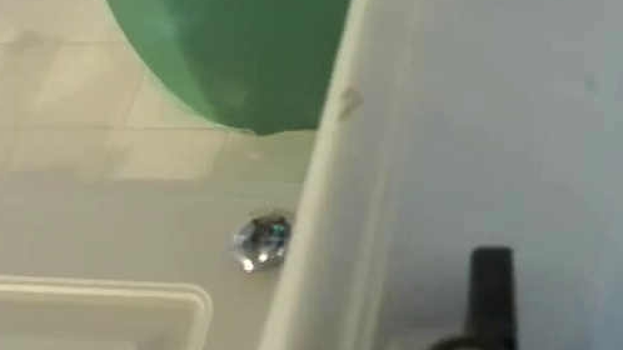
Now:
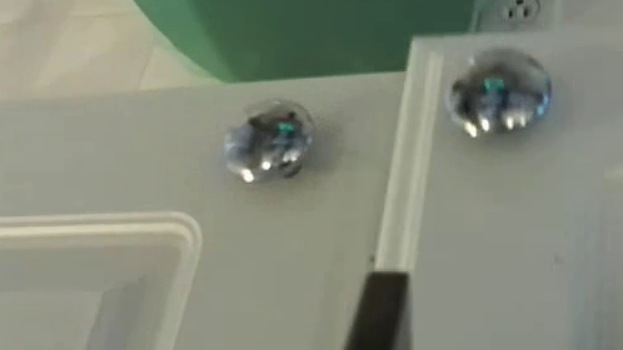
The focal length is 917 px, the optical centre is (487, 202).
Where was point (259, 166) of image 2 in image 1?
[258, 258]
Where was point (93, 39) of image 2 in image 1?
[87, 65]
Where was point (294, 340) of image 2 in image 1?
out of view
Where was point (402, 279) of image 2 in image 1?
on the gripper
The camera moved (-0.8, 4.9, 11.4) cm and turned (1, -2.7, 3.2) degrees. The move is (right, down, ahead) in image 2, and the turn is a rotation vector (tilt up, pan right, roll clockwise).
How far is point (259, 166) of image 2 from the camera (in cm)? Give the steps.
Match in image 1: (258, 258)
Lens distortion: small
Corrected for the turn = (258, 258) rotated by (-1, 2.7, -3.2) degrees = (307, 285)
Shift in y = 285 - 166 = 119 px
Pixels from centre = 285 - 202 = 83 px
Depth = (focal length × move down - pixels from centre × move ahead) / shift = (917 × 4.9 - 83 × 11.4) / 119 = (4493.3 - 946.2) / 119 = 3547.1 / 119 = 29.8 cm
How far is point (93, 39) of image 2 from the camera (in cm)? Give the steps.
Match in image 1: (87, 65)
Lens distortion: small
Corrected for the turn = (87, 65) rotated by (-1, 2.7, -3.2) degrees = (132, 105)
Shift in y = 105 - 39 = 66 px
Pixels from centre = 105 - 202 = -97 px
Depth = (focal length × move down - pixels from centre × move ahead) / shift = (917 × 4.9 - (-97) × 11.4) / 66 = (4493.3 - (-1105.8)) / 66 = 5599.1 / 66 = 84.8 cm
